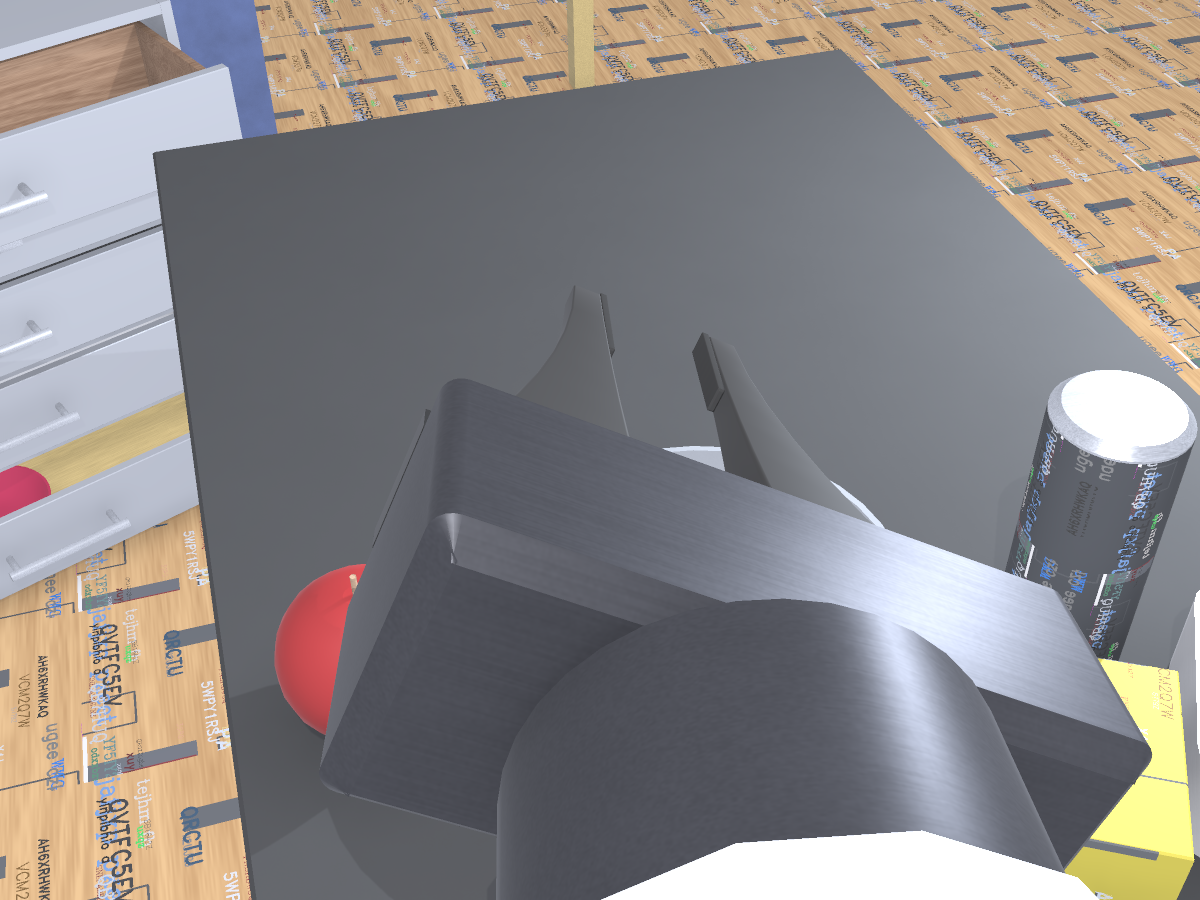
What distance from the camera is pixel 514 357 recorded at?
0.76 m

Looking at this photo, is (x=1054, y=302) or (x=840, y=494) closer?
(x=840, y=494)

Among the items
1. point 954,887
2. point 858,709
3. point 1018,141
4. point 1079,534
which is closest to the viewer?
point 954,887

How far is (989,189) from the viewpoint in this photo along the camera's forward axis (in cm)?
225.1

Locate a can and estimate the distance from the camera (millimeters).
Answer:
(1102, 497), 507 millimeters

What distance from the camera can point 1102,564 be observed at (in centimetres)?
52.7

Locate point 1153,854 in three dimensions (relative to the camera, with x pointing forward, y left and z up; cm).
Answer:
(46.9, -18.7, -13.6)

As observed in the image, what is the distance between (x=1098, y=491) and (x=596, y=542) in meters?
0.39

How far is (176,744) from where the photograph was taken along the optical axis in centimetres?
142.3

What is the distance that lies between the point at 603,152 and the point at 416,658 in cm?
81.2

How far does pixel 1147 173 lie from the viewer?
228.4 cm

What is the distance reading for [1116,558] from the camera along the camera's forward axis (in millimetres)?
525

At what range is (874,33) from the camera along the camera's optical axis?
2710 millimetres

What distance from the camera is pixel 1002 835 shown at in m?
0.13

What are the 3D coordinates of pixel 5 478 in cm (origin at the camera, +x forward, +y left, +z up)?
(168.4, 71.9, -3.4)

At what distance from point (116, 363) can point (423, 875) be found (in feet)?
3.95

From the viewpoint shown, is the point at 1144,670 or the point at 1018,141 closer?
the point at 1144,670

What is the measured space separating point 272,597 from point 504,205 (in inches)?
13.86
